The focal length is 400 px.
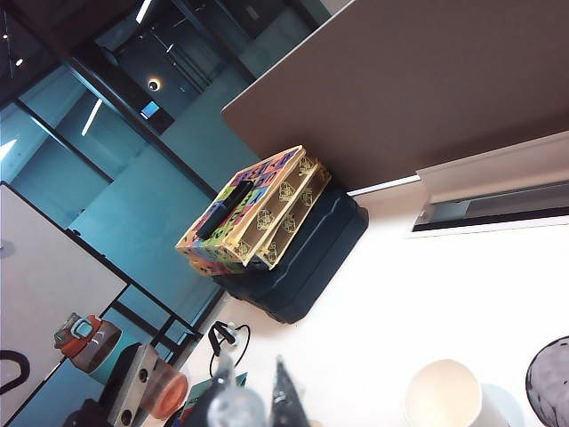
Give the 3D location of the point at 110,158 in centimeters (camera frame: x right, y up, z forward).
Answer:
(-125.7, 37.5, 285.1)

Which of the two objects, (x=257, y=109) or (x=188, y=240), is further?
(x=188, y=240)

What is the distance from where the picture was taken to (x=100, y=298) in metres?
2.346

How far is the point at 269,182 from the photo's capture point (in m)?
0.800

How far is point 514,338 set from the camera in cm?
43.7

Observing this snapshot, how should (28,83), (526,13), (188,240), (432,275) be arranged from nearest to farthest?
(526,13)
(432,275)
(188,240)
(28,83)

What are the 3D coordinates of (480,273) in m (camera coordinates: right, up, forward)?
(0.250, -0.080, 0.532)

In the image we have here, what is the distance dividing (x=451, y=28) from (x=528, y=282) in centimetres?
33.1

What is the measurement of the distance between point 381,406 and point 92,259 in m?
2.236

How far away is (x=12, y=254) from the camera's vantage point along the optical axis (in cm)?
216.5

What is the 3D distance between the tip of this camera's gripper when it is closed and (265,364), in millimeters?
677

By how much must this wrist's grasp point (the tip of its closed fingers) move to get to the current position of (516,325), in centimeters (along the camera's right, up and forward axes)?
(25.8, -8.7, 35.0)

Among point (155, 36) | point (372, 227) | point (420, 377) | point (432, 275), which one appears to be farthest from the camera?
point (155, 36)

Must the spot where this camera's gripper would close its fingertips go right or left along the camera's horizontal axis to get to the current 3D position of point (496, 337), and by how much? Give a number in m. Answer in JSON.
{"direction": "right", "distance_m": 0.239}

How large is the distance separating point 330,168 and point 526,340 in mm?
548

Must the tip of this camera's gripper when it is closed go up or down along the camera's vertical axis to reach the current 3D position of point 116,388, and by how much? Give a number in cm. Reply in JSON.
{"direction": "down", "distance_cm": 4.3}

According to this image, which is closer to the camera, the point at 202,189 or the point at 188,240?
the point at 188,240

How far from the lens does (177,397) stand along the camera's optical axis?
84.4 cm

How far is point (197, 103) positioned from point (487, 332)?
9.826 feet

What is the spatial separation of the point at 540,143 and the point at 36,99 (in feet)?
9.851

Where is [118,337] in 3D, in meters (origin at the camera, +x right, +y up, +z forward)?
(-0.345, -0.253, 0.821)

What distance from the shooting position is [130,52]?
2941 mm

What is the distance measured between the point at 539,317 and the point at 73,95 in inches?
120.47

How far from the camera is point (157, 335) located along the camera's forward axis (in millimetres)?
2835

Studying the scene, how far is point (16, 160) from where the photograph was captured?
262.3cm

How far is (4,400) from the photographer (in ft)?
6.658

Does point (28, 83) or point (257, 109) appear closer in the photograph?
point (257, 109)
